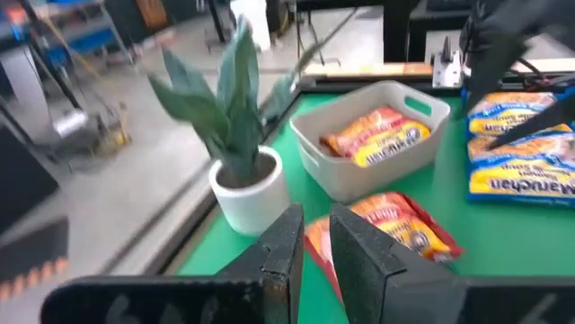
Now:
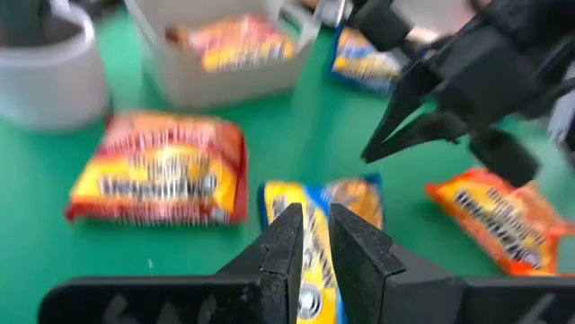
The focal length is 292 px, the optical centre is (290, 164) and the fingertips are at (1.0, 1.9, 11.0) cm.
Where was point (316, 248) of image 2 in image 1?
out of view
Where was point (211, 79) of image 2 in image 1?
[364, 171]
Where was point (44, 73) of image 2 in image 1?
[255, 198]
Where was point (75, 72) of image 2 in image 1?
[272, 193]
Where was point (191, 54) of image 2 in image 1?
[343, 152]
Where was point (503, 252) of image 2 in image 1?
out of view
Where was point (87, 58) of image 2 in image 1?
[278, 182]
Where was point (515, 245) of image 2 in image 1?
out of view
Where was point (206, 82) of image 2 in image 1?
[360, 174]
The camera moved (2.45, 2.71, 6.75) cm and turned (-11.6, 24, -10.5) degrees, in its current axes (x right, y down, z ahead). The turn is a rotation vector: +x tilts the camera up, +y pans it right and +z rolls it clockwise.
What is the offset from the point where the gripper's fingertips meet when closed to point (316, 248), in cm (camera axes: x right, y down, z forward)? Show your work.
In image 1: out of view, so can't triangulate
Depth by eye ≈ 22.4 cm
Right of the camera = (x - centre x) · depth / focal length = (316 - 290) · 22.4 / 292 = 2.0 cm
Down from the camera = (y - centre y) · depth / focal length = (248 - 164) · 22.4 / 292 = 6.4 cm
From the fingertips = (right, down, depth) - fingertips = (2.0, 6.4, 22.4) - (1.0, 1.9, 11.0) = (1.0, 4.5, 11.4) cm
Between the fingers? no
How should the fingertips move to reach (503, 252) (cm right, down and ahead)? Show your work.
In image 1: out of view, so can't triangulate
Depth by eye ≈ 27.8 cm
Right of the camera ≈ 20.6 cm
Down from the camera ≈ 8.4 cm
From the fingertips = (right, down, depth) - fingertips = (20.6, 8.4, 27.8) - (1.0, 1.9, 11.0) = (19.6, 6.5, 16.8) cm
Between the fingers? no
